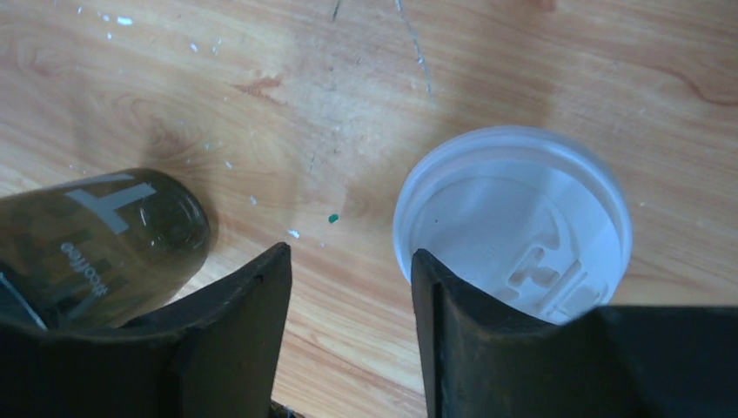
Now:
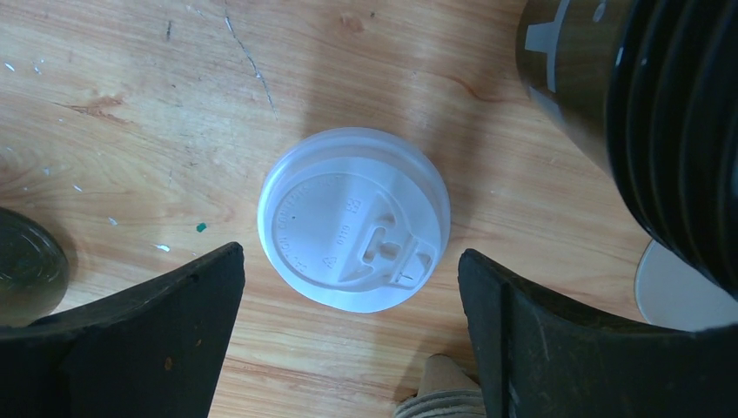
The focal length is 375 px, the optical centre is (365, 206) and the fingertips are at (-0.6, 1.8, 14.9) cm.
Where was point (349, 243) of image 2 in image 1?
[497, 260]
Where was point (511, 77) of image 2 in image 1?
out of view
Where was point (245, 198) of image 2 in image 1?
[383, 194]
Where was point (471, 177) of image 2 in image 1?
[668, 201]
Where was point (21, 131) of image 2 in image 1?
[192, 107]
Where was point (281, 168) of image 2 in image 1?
[430, 165]
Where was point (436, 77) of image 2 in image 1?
[645, 69]
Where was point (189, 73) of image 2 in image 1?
[348, 56]
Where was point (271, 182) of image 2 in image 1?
[416, 179]
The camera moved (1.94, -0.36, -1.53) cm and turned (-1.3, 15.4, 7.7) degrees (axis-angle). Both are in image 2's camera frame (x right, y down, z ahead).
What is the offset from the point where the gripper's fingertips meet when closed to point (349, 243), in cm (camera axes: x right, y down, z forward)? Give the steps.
Same point in image 1: (497, 260)
Lens distortion: small
Corrected for the turn = (497, 260) rotated by (1.3, -15.4, -7.7) degrees = (396, 238)
Shift in x = 396 - 349 = 47 px
Pixels from centre = 396 - 365 = 31 px
Depth = (focal length × move right - pixels from centre × move ahead) / shift = (375 × 1.94 - 31 × (-1.53)) / 47 = (727.5 - (-47.43)) / 47 = 774.93 / 47 = 16.5 cm
Right of the camera = (x - centre x) × depth / focal length = (349 - 365) × 16.5 / 375 = -0.7 cm
Down from the camera = (y - centre y) × depth / focal length = (243 - 206) × 16.5 / 375 = 1.6 cm
From the fingertips = (right, down, depth) - fingertips = (-0.7, 1.6, 16.5) - (-0.6, 1.8, 14.9) = (-0.1, -0.2, 1.6) cm
Between the fingers? maybe
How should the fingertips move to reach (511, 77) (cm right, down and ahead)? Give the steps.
Same point in image 1: out of view, so can't triangulate
Estimated depth ≈ 15.0 cm
Right of the camera = (x - centre x) × depth / focal length = (511 - 365) × 15.0 / 375 = 5.8 cm
Down from the camera = (y - centre y) × depth / focal length = (77 - 206) × 15.0 / 375 = -5.2 cm
From the fingertips = (right, down, depth) - fingertips = (5.8, -5.2, 15.0) - (-0.6, 1.8, 14.9) = (6.4, -7.0, 0.1) cm
Between the fingers? no
